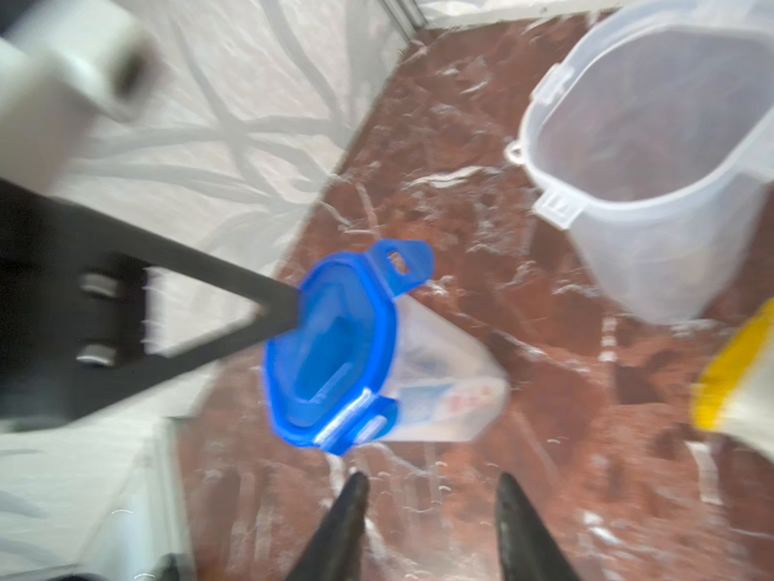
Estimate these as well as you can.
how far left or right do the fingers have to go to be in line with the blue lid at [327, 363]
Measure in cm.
Left: 4.6 centimetres.
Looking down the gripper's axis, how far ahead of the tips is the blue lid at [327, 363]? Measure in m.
0.059 metres.
